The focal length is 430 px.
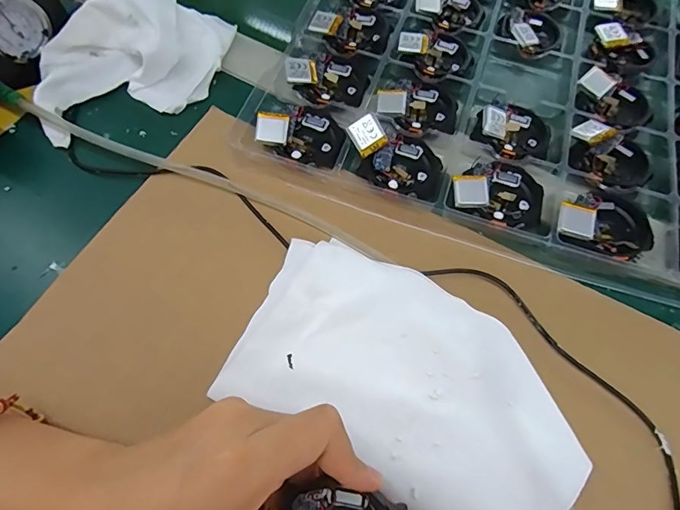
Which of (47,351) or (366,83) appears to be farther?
(366,83)

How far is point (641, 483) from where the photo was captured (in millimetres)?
220

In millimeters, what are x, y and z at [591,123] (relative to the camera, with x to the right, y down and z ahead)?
(182, -95, 312)

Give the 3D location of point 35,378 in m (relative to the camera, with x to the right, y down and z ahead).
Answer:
(-0.185, 0.076, 0.259)

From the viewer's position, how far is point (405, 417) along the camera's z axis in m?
0.230

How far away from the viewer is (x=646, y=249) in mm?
276

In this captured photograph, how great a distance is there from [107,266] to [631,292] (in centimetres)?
33.5

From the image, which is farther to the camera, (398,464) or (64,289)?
(64,289)

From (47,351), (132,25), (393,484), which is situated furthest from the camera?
(132,25)

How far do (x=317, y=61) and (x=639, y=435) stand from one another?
0.317 meters

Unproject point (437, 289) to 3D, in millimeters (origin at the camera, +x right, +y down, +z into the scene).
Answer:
(58, 21, 255)

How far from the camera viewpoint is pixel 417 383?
237 mm

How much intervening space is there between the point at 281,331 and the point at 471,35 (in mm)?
294

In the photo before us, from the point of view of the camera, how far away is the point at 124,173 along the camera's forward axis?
295mm

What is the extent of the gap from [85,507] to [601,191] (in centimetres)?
33.1

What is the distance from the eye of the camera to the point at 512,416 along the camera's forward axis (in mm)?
223

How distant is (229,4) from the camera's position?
1.952 ft

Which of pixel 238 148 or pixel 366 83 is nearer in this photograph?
pixel 238 148

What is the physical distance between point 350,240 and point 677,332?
205 millimetres

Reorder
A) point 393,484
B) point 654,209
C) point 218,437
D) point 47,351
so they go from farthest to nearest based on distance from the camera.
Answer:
point 654,209, point 47,351, point 393,484, point 218,437

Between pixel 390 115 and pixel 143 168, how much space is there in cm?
17.8

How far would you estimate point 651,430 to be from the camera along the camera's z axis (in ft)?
0.757

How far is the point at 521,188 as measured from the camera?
293mm
